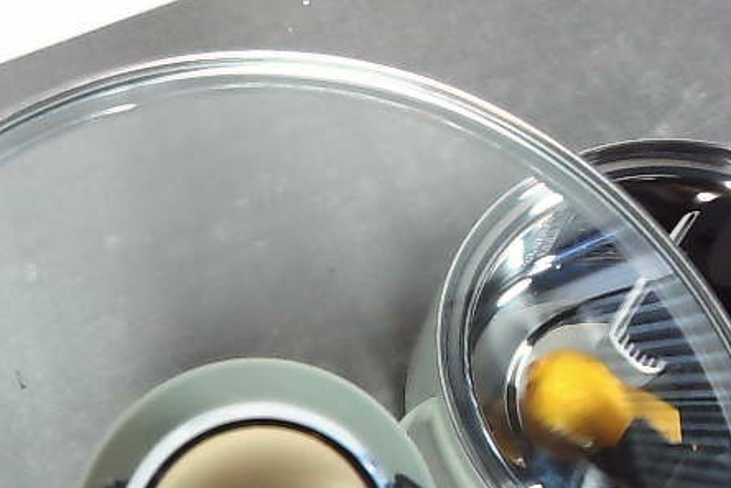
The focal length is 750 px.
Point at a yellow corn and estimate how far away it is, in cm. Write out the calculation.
Position in the image: (580, 403)
Endpoints: (594, 453), (610, 370)
Size in pixels = sqrt((610 - 594)^2 + (453 - 370)^2) = 85 px
Real size: about 4.6 cm
Distance = focal length * real size / size in pixels = 750 * 4.6 / 85 = 40.6 cm
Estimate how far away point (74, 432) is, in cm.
51.6
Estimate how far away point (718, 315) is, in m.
0.168
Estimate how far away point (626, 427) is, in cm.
39.7
